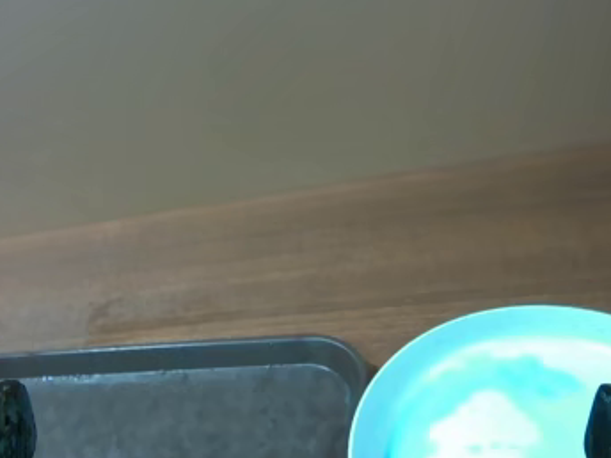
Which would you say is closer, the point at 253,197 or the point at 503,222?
the point at 503,222

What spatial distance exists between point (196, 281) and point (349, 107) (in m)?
0.233

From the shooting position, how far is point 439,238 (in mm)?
489

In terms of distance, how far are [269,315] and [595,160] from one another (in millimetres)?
343

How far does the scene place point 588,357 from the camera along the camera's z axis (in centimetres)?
32.0

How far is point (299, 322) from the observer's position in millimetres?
436

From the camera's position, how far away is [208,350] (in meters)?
0.408

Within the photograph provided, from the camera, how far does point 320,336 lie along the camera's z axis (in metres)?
0.387

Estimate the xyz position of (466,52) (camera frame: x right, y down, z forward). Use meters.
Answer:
(0.154, -0.170, 0.543)

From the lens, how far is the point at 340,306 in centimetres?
43.9

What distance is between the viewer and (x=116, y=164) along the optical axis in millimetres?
662

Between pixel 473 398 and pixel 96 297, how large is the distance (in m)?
0.366

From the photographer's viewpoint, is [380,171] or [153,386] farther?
[380,171]

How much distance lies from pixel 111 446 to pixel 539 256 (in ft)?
1.065

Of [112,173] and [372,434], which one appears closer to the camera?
[372,434]

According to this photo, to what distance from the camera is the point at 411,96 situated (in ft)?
1.879

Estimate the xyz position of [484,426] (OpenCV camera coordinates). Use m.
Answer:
(0.092, 0.102, 0.301)

